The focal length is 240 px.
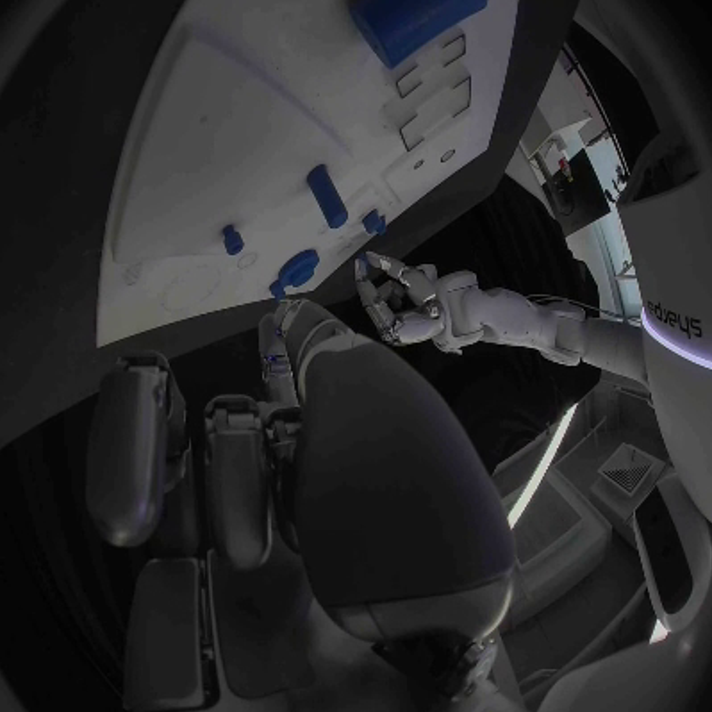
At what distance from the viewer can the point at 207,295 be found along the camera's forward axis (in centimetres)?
22.1

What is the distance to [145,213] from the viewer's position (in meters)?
0.08

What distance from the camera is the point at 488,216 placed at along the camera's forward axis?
3.914 feet

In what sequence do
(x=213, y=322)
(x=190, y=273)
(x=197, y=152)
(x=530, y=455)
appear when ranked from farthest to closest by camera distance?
(x=530, y=455) > (x=213, y=322) > (x=190, y=273) > (x=197, y=152)

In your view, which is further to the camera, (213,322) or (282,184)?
(213,322)

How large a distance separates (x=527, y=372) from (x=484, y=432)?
1.331ft

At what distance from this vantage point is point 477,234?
1.19 meters

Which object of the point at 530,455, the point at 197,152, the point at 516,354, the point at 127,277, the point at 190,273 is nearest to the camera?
the point at 197,152

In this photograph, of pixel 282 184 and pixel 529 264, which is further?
pixel 529 264

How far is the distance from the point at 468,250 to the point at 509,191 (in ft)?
1.63

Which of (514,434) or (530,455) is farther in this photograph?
(530,455)

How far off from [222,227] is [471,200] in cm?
67.6

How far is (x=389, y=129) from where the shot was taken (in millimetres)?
174

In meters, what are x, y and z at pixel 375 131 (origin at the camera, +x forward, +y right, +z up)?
(0.167, 0.020, 0.148)

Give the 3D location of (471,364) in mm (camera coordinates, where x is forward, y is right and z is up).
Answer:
(1167, 597, -30)

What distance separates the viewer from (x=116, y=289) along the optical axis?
0.12m

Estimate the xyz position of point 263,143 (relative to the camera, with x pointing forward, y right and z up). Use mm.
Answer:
(106, -47, 94)

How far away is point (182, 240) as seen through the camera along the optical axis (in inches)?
4.73

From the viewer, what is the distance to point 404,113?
0.466ft

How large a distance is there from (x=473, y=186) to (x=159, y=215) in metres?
0.59

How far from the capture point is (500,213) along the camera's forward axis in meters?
1.20

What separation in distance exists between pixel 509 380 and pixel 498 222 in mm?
723
